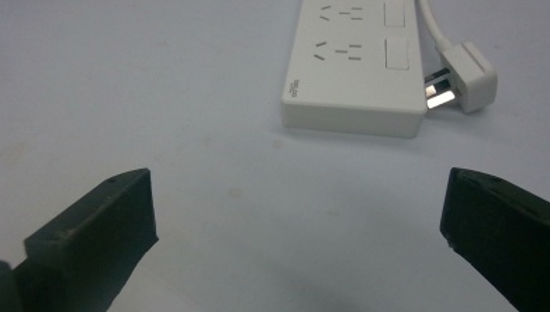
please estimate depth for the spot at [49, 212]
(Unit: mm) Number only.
184

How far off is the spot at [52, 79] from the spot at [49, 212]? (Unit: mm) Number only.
132

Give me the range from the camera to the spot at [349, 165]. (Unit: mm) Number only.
189

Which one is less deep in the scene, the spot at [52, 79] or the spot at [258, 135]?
spot at [258, 135]

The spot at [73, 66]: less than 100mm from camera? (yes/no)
No

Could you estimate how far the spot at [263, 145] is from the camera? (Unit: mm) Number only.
201

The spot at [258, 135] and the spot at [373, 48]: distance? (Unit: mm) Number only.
97

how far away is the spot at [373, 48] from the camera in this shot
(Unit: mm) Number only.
207

